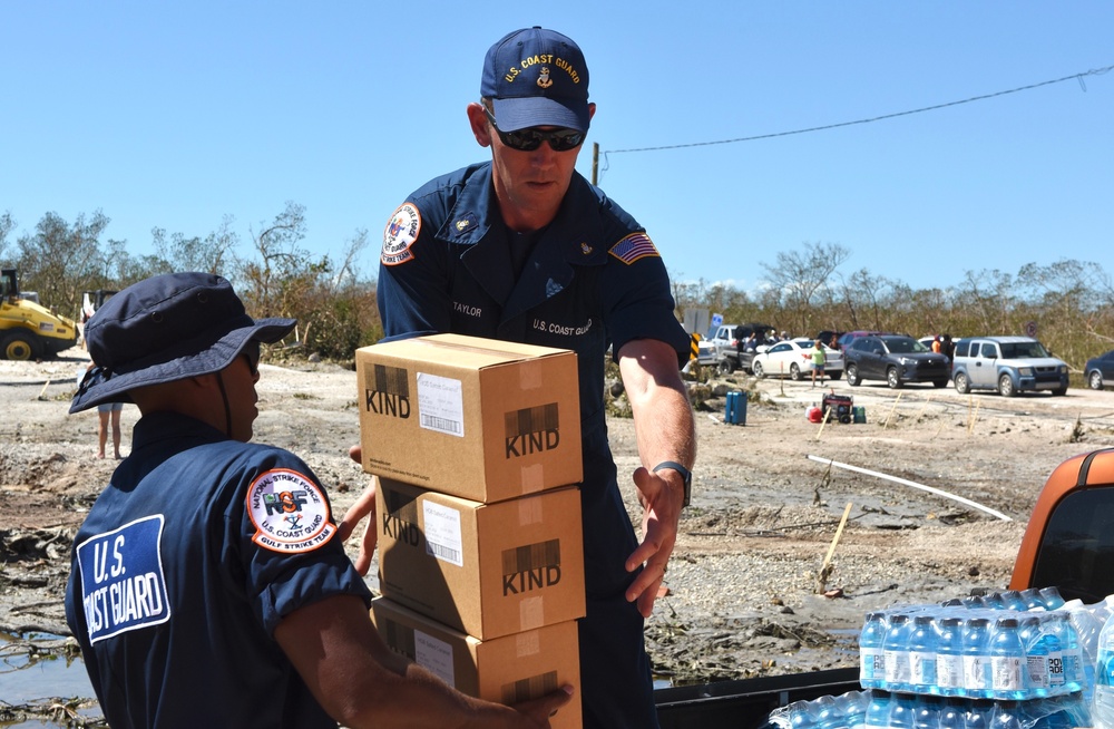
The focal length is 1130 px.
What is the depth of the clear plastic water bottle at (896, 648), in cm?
323.2
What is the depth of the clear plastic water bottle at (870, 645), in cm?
332.0
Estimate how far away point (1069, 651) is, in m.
3.17
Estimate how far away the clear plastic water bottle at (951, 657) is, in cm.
312.5
